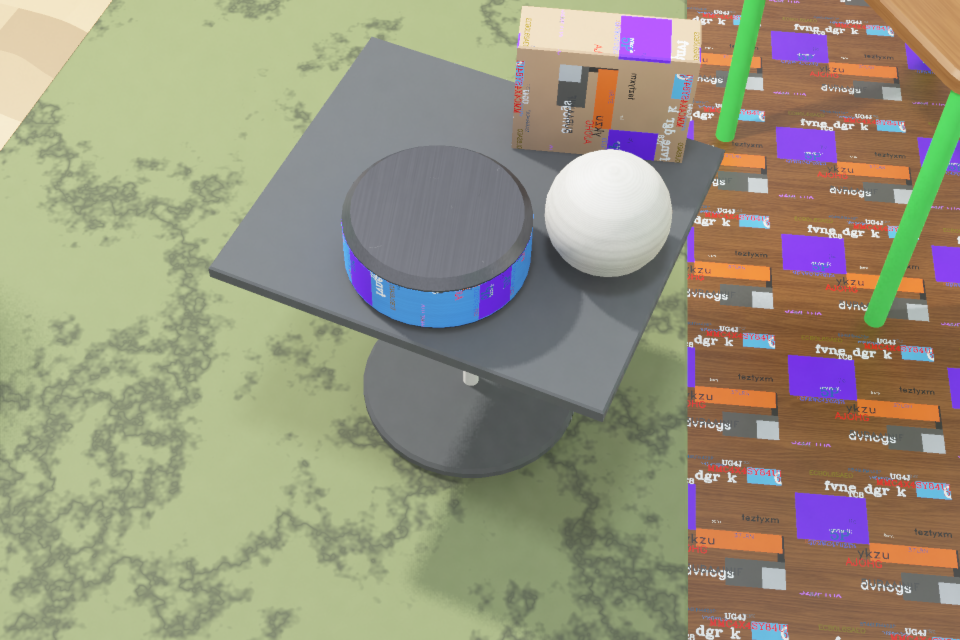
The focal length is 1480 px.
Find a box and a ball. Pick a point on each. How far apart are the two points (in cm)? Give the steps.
Box: pixel (605, 82), depth ≈ 68.1 cm
Ball: pixel (608, 213), depth ≈ 63.3 cm
Difference in the image plane ≈ 6.4 cm
Depth difference = 68.1 − 63.3 = 4.8 cm
Distance = √(difference in the image plane² + depth difference²) = √(6.4² + 4.8²) = 8.0 cm
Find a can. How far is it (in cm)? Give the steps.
Pixel: (437, 236)
Edges: (343, 237), (531, 237)
Size in the image = 531 − 343 = 188 px
Real size ≈ 8.2 cm
Distance = focal length × real size ÷ size in the image = 1480 × 8.2 ÷ 188 = 64.6 cm
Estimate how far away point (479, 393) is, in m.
0.811
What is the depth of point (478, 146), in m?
0.723
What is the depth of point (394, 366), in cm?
82.1
